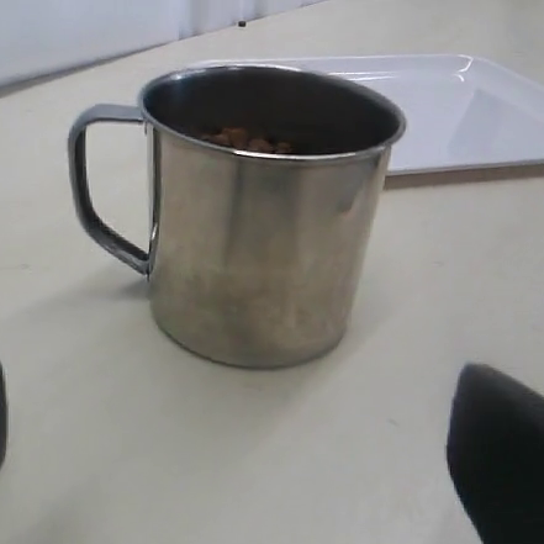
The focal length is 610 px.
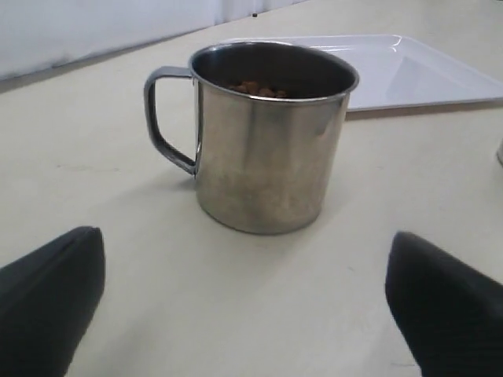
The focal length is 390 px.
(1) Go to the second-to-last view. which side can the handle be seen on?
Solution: left
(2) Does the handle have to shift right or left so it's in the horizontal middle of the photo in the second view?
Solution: right
